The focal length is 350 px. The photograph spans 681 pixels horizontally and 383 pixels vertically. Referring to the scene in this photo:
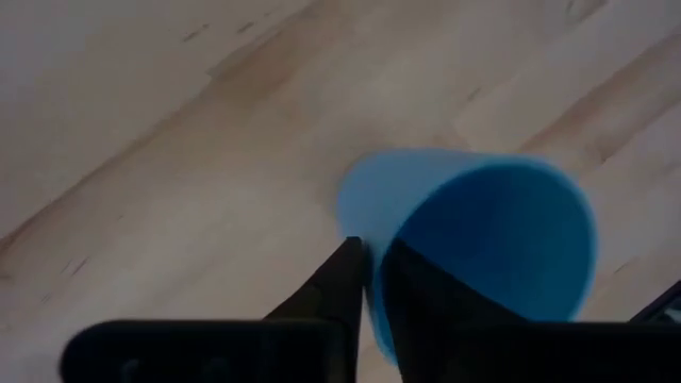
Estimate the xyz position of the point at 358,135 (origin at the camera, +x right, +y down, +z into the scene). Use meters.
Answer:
(0.008, -0.033, 0.190)

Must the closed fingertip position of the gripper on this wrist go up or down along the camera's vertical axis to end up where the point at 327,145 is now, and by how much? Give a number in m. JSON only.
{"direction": "up", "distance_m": 0.046}

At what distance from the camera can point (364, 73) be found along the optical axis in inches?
7.16

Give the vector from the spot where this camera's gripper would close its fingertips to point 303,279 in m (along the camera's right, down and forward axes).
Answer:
(-0.034, 0.031, 0.097)

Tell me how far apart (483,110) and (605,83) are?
91 mm

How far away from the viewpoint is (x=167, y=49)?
0.157 m

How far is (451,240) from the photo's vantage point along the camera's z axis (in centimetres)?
17.2

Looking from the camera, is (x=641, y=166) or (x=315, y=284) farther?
(x=641, y=166)

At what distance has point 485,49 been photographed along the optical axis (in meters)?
0.194

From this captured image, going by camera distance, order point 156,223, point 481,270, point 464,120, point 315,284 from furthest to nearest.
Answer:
point 464,120
point 156,223
point 481,270
point 315,284

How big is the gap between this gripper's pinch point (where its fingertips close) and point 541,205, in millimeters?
64

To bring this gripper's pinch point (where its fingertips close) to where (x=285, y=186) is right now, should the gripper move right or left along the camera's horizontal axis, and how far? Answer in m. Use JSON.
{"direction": "left", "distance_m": 0.041}

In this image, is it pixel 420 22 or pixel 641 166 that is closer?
pixel 420 22

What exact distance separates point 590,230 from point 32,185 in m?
0.231

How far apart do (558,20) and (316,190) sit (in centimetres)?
17.3

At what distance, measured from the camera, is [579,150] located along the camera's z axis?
23.1cm

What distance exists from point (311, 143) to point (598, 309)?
27.5 centimetres

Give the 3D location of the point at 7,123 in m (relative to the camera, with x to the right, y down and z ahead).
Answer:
(-0.147, -0.032, 0.150)

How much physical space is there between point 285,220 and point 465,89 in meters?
0.128

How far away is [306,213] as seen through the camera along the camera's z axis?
0.641 ft

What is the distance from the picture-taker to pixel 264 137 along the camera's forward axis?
178mm

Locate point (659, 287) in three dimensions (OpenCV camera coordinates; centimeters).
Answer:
(27.1, 7.9, 29.2)

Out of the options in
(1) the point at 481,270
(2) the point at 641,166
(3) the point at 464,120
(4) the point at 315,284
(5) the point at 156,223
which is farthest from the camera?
(2) the point at 641,166

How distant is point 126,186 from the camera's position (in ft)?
0.553

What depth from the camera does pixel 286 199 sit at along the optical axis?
190mm

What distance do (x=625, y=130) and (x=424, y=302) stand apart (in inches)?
10.04
